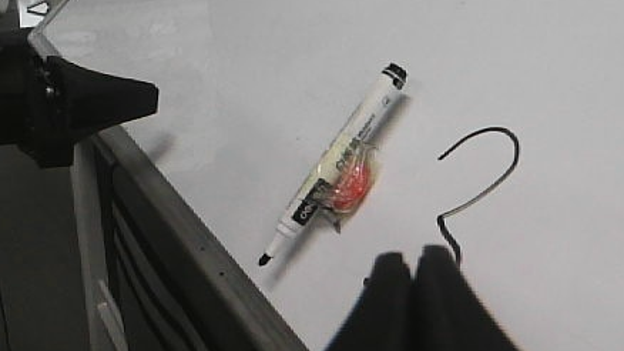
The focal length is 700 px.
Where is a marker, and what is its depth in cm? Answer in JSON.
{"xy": [371, 113], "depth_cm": 40.6}
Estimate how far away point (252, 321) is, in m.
0.390
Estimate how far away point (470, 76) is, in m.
0.407
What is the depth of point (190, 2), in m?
0.688
